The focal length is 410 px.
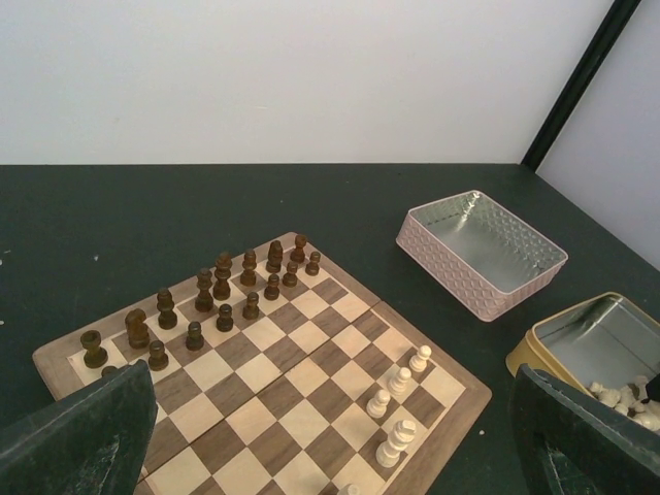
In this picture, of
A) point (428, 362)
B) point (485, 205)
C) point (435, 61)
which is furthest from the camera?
point (435, 61)

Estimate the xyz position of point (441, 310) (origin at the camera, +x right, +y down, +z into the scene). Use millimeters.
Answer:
(133, 73, 489)

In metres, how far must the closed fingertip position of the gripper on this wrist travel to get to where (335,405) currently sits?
0.263

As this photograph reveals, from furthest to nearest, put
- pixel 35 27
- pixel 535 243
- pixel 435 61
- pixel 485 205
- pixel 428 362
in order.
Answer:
pixel 435 61 → pixel 485 205 → pixel 535 243 → pixel 35 27 → pixel 428 362

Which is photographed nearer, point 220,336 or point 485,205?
point 220,336

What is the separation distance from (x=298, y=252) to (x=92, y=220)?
0.830 ft

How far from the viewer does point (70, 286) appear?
40.1cm

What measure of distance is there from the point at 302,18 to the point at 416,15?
0.597 ft

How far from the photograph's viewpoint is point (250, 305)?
380 millimetres

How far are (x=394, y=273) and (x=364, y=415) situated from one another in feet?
0.717

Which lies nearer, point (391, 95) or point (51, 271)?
point (51, 271)

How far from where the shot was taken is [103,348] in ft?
1.098

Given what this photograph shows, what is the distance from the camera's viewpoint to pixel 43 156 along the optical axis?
556 mm

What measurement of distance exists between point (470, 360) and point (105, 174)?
526mm

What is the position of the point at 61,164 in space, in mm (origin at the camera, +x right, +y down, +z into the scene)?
(-374, -119, 552)

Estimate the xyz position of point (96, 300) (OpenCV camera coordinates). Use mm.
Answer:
(-232, 49, 395)

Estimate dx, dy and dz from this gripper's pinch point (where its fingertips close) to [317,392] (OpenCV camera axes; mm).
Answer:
(-13, 88, 249)

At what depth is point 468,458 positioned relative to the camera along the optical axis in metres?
0.356

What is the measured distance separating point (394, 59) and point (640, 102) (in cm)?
46.8

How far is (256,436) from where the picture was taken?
0.307 meters

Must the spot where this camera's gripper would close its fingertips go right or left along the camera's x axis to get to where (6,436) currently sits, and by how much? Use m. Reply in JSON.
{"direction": "left", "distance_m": 0.050}

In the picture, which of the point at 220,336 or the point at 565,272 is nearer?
the point at 220,336

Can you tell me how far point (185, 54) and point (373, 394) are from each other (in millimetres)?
489

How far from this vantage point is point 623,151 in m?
0.757

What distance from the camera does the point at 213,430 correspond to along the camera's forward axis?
11.94 inches

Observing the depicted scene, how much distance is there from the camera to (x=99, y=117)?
0.550 metres

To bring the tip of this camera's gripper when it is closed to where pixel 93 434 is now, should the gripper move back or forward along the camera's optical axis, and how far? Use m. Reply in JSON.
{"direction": "back", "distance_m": 0.023}
